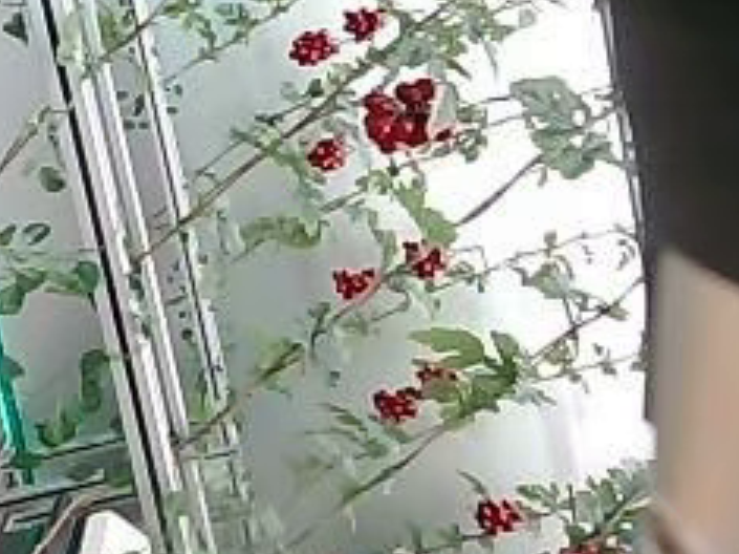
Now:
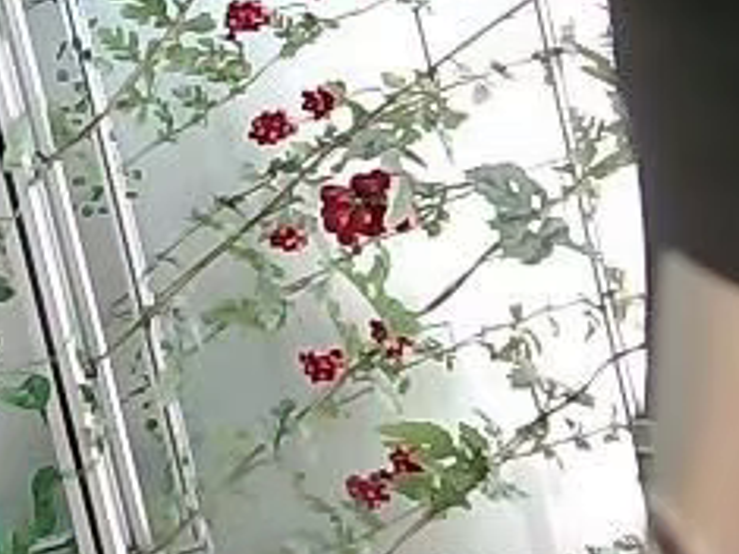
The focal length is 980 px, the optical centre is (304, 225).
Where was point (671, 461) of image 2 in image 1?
on the gripper
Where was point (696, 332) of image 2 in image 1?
on the gripper
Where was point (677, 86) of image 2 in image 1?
on the gripper
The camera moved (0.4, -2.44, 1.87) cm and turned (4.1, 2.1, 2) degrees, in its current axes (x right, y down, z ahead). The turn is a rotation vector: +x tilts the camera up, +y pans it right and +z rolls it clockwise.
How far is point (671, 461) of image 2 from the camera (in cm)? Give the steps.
Match in image 1: it moves with the camera, so can't triangulate
Depth ≈ 7.9 cm
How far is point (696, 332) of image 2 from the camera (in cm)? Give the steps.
Match in image 1: it moves with the camera, so can't triangulate
Depth ≈ 7.2 cm
